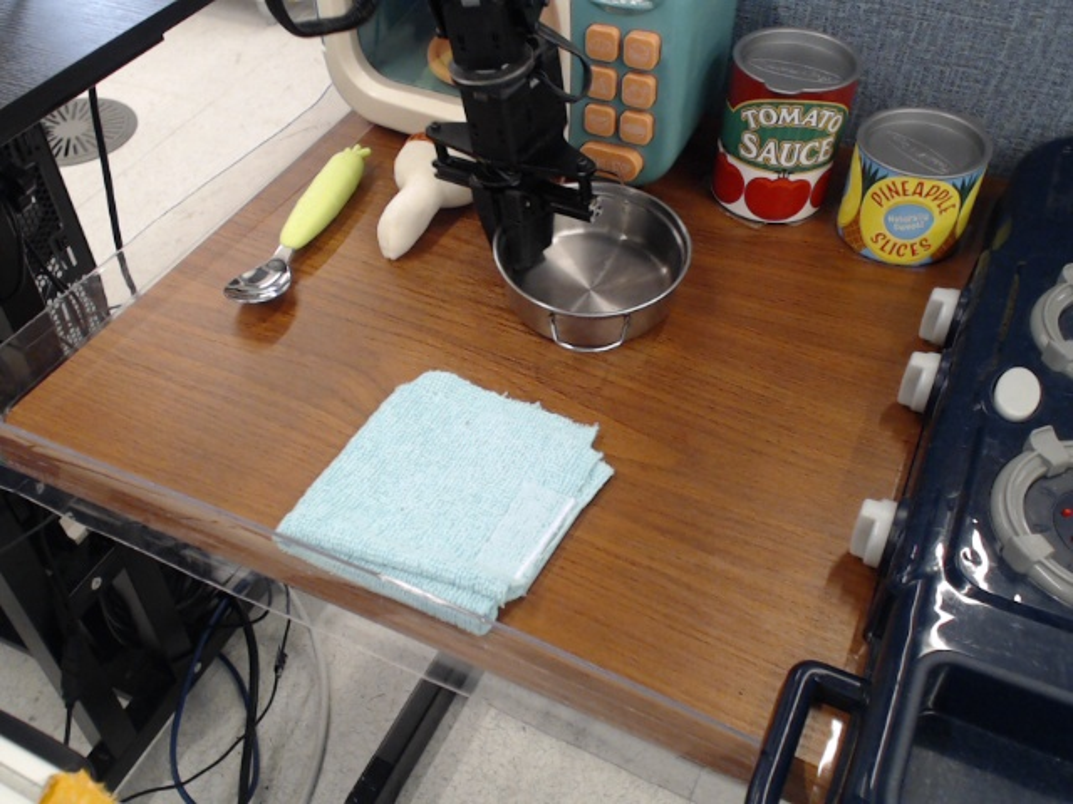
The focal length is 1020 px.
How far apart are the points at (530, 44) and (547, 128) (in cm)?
4.0
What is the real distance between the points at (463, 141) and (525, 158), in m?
0.039
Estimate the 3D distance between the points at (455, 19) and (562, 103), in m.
0.076
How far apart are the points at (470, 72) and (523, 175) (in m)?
0.066
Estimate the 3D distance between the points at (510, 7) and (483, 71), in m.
0.030
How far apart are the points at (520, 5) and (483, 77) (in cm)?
3.4
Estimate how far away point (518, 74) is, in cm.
45.7
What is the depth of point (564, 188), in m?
0.496
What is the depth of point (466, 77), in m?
0.457
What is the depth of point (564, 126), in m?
0.503
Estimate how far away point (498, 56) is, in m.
0.454
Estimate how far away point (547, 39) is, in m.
0.477
